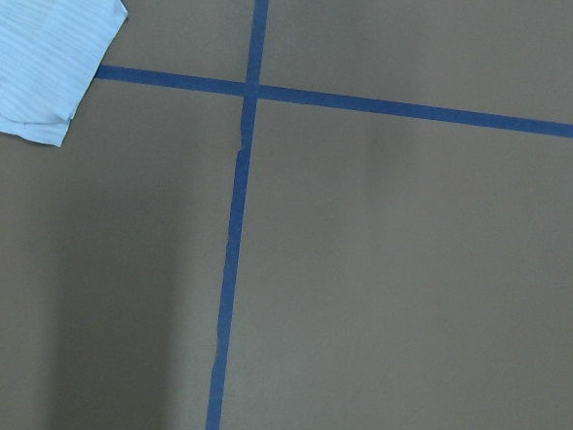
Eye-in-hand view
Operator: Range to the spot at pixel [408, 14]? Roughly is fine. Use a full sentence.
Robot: Seen from the camera, the spot at pixel [408, 14] lies at a depth of 33 cm.
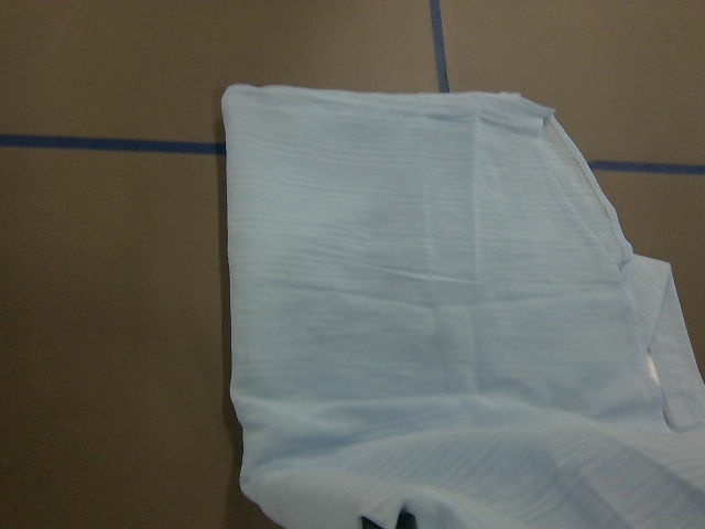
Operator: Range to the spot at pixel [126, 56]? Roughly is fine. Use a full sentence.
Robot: Seen from the camera, the spot at pixel [126, 56] lies at a depth of 42 cm.
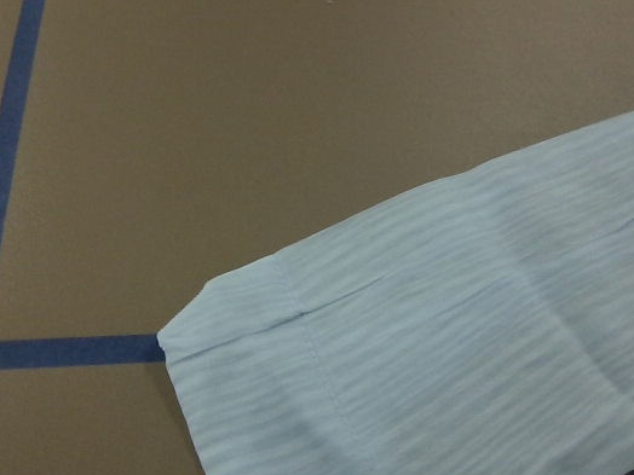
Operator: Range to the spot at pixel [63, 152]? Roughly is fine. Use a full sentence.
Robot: Seen from the camera, the spot at pixel [63, 152] lies at a depth of 22 cm.
